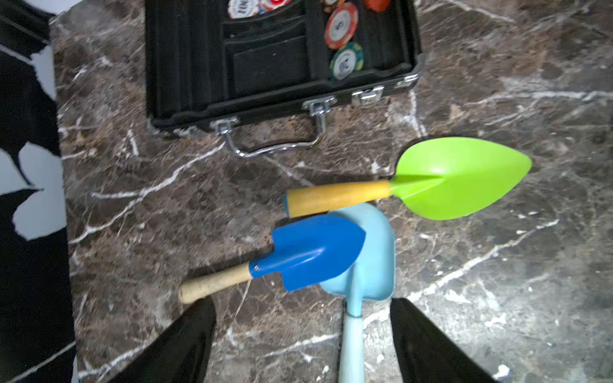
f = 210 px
The spot at column 341, row 272 is at a depth of 8.0 in.
The camera depth at the spot at column 249, row 41 is 9.8 in.
The spot at column 170, row 175 is at a depth of 10.8 in.
Seen from the camera, the spot at column 180, row 259 lies at a depth of 10.3 in.
The distance from the camera to the spot at column 210, row 54 is 10.4 in.
The distance from the camera to the spot at column 462, row 224 comes out to 8.0 in.
